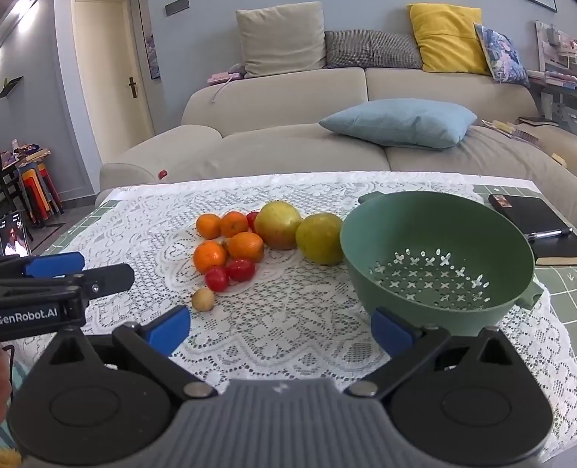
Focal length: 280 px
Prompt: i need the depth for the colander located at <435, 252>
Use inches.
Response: Somewhere near 12.8in.

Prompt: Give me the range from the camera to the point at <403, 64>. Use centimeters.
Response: 110.6cm, roughly.

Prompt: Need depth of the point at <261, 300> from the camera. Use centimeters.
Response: Roughly 31.4cm from the viewpoint.

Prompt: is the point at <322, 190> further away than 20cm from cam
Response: yes

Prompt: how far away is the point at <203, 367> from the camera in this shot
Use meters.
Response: Roughly 0.240m from the viewpoint.

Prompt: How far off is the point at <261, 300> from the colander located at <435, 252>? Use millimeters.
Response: Around 226mm.

